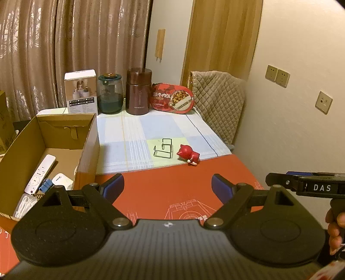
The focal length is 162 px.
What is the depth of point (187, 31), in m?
0.682
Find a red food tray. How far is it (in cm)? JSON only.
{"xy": [172, 98], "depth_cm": 73.0}
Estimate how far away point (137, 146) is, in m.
0.530
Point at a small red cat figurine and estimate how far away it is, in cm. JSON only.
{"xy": [188, 154], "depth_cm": 48.1}
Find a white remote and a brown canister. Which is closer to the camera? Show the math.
White remote: pixel (40, 170), depth ≈ 34.0 cm
Brown canister: pixel (138, 94), depth ≈ 65.4 cm
Compare the depths: 34.0 < 65.4
Closer to the camera: white remote
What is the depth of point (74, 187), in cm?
21.7
